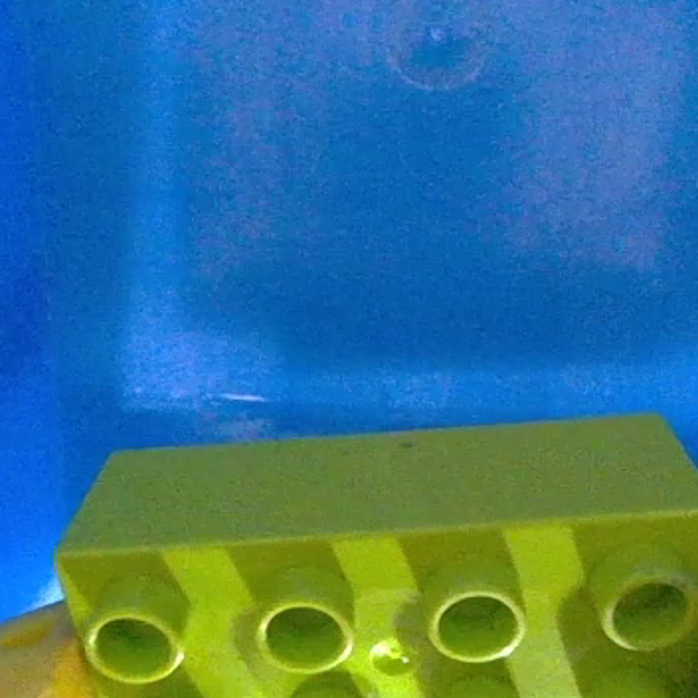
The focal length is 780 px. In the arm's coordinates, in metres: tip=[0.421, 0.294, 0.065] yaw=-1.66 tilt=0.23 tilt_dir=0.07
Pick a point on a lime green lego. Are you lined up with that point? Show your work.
Lime green lego: pixel (392, 592)
Where the gripper would land: (404, 639)
Error right in the picture ~ -0.001 m
Error up in the picture ~ 0.016 m
Picture right, in the arm's axes = (cos(yaw), sin(yaw)) = (cos(-1.66), sin(-1.66)) = (-0.089, -0.996)
Picture up, in the arm's axes = (-sin(yaw), cos(yaw)) = (0.996, -0.089)
Move = error right * picture right + error up * picture up = -0.001 * (-0.089, -0.996) + 0.016 * (0.996, -0.089) = (0.016, 0.000) m
Target = tip + move = (0.421, 0.294) + (0.016, 0.000) = (0.437, 0.294) m
Distance to move = sqrt(0.016**2 + 0.000**2) = 0.016 m
Lined up (within 0.02 m)? 0.016 < 0.02, so yes
